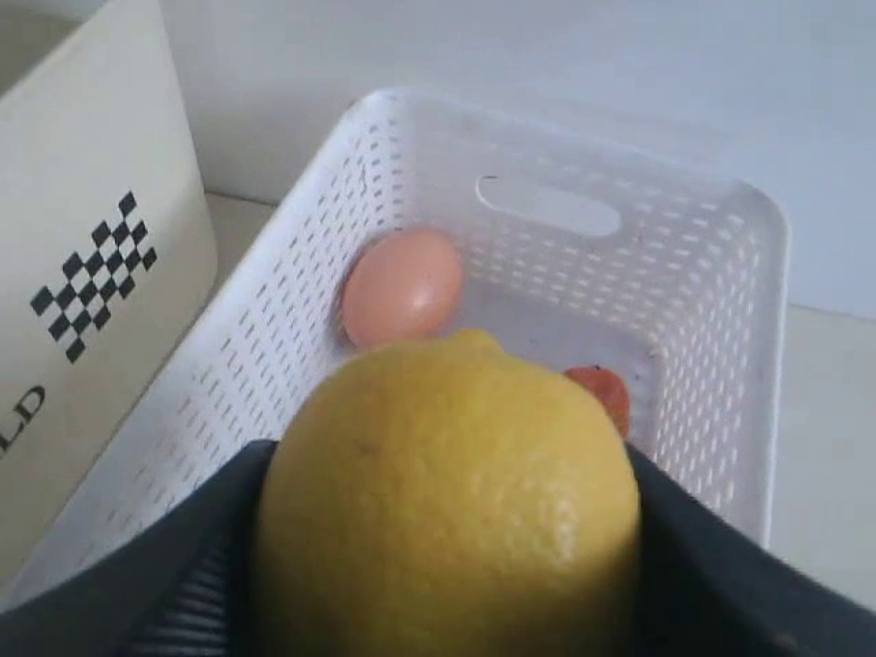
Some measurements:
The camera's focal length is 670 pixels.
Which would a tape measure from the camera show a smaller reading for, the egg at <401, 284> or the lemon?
the lemon

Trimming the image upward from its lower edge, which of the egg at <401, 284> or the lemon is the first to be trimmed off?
the lemon

